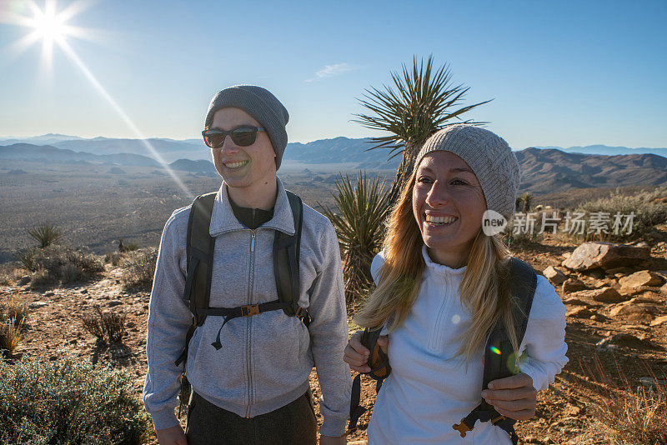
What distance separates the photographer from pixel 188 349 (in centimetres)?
165

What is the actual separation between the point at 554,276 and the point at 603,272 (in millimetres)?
1016

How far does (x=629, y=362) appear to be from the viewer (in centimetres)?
322

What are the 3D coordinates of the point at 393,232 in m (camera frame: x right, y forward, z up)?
(0.29, 1.67, -0.05)

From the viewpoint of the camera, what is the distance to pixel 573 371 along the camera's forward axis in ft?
10.4

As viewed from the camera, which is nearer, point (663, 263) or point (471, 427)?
point (471, 427)

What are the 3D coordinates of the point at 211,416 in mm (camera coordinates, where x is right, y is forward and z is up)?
(-554, 1609, -879)

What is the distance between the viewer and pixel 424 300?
1.45m

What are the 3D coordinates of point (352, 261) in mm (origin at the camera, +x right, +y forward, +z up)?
(290, 5477, -598)

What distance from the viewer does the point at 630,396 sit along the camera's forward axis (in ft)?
8.69

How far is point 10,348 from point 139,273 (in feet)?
11.8

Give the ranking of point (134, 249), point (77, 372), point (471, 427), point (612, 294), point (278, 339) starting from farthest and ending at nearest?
point (134, 249) > point (612, 294) > point (77, 372) > point (278, 339) > point (471, 427)

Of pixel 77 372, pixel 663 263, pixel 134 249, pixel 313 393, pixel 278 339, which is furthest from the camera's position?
pixel 134 249

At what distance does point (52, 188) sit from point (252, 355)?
3667 inches

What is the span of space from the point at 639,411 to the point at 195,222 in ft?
9.44

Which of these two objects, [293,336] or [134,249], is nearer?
[293,336]

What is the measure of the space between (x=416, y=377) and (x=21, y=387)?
8.87 ft

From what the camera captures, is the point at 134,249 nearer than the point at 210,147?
No

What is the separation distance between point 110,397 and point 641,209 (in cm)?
1114

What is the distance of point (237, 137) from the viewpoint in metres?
1.61

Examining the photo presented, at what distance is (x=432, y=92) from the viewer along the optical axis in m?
5.99

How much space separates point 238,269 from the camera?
159cm

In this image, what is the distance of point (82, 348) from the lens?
194 inches
